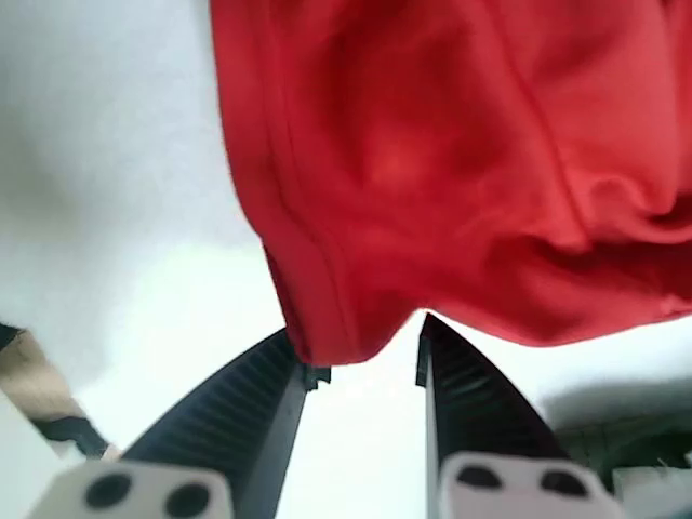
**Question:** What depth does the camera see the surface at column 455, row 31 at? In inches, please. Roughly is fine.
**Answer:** 4 in

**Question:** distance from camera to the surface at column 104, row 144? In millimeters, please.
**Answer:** 129 mm

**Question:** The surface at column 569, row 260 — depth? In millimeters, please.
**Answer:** 139 mm

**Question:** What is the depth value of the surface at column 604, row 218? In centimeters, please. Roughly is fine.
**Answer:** 14 cm

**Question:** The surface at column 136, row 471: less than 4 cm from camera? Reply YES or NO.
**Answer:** NO

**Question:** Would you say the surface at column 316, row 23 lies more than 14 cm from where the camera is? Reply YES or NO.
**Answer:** NO

